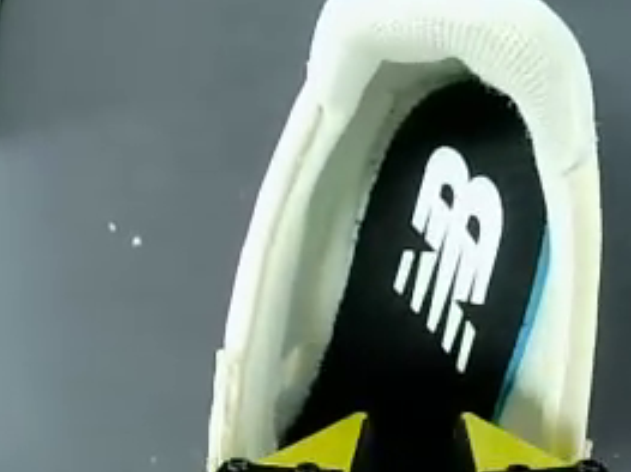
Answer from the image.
**How far is the spot at pixel (x=202, y=281) beyond the spot at pixel (x=437, y=310) as seen from the camera in centimetres? Leave out the unit.**
6.6

**In terms of depth, which comes first from the camera: the spot at pixel (x=157, y=22) or the spot at pixel (x=433, y=178)?**
spot at pixel (x=433, y=178)

**So how far is the spot at pixel (x=219, y=164) from the spot at pixel (x=202, y=281) in centimetres? Leave out the unit.**
4.7

**How far is it from the spot at pixel (x=603, y=415) over to the spot at pixel (x=437, y=310) in centimetres? Leave out the unit.**
9.3

